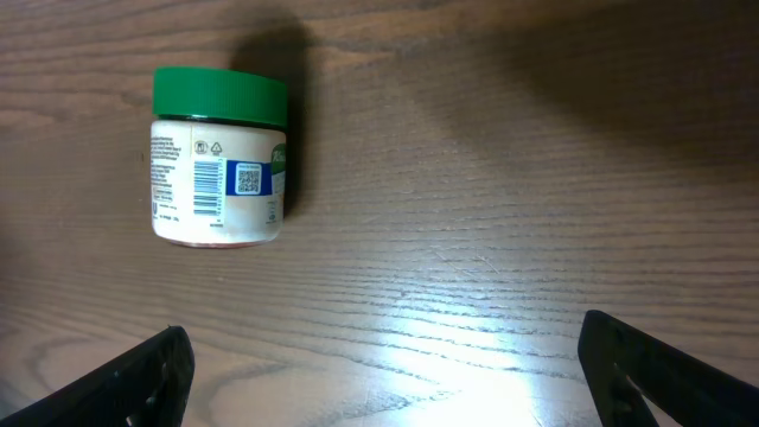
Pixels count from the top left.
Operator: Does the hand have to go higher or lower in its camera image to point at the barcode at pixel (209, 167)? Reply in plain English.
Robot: To point right at the barcode at pixel (209, 167), the image-frame shift for the gripper is up.
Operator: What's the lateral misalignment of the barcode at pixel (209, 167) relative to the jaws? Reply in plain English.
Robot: The left/right displacement of the barcode at pixel (209, 167) relative to the tool tip is 7.7 cm left.
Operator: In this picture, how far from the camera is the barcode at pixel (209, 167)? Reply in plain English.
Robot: The barcode at pixel (209, 167) sits 17.6 cm from the camera.
